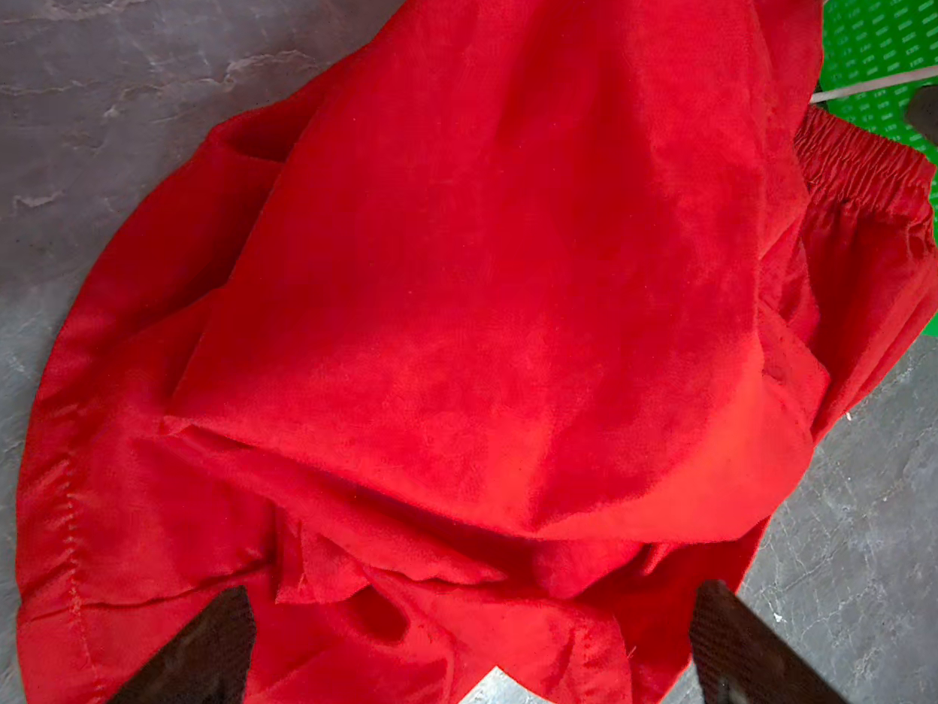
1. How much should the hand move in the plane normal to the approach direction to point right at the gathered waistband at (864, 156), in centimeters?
21.3 cm right, 4.1 cm up
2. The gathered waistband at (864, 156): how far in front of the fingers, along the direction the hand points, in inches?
8.4 in
